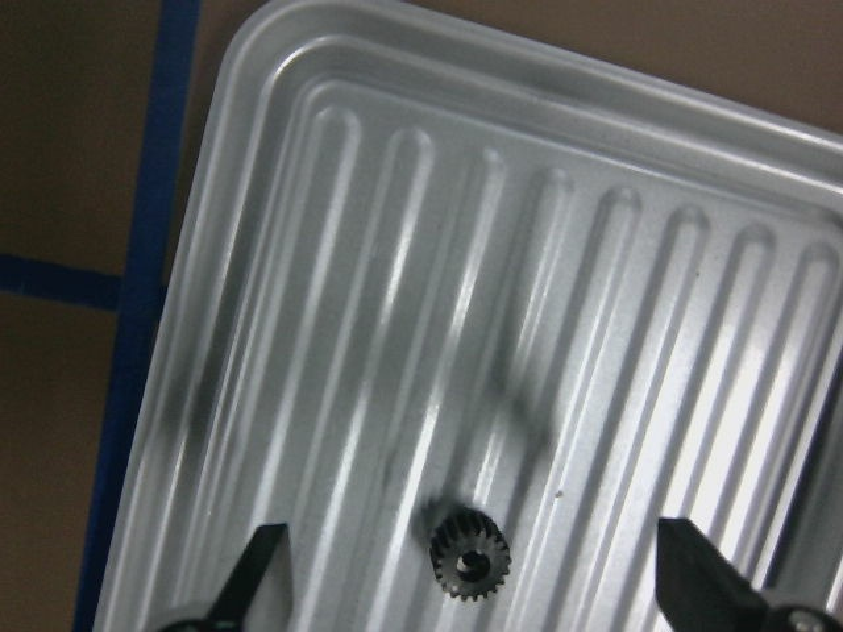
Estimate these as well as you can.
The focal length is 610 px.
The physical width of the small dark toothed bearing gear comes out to 2.1 cm.
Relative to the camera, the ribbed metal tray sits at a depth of 17.3 cm.
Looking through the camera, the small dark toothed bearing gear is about 17.3 cm away.
